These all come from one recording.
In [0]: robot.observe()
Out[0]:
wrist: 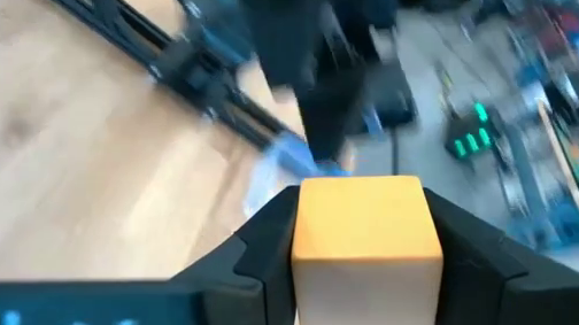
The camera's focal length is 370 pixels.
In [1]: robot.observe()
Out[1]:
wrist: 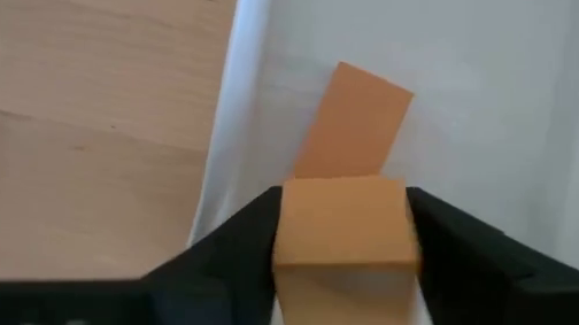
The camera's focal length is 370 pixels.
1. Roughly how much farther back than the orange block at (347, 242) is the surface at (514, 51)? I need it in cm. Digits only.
7.7
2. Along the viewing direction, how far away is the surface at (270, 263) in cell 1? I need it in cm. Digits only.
8.2
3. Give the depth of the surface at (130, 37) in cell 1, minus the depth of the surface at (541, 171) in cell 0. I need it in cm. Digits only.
-263.4
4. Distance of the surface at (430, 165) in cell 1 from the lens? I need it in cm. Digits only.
15.6
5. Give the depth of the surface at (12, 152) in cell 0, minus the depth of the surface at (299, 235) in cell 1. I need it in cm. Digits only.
35.1
